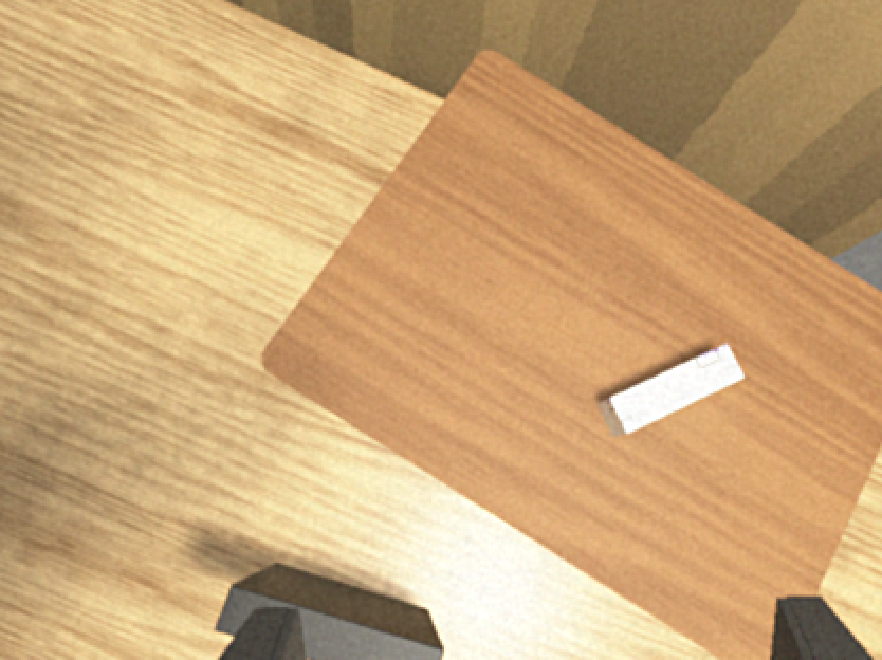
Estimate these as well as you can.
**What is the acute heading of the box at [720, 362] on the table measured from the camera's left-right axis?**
approximately 24 degrees

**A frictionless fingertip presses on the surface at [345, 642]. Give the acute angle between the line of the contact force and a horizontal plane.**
approximately 90 degrees

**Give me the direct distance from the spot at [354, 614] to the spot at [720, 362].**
approximately 12.4 in

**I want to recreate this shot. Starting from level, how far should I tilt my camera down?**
approximately 78 degrees

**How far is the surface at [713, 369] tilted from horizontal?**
approximately 0 degrees

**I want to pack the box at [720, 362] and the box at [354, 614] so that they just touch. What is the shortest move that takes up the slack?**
approximately 7.0 in

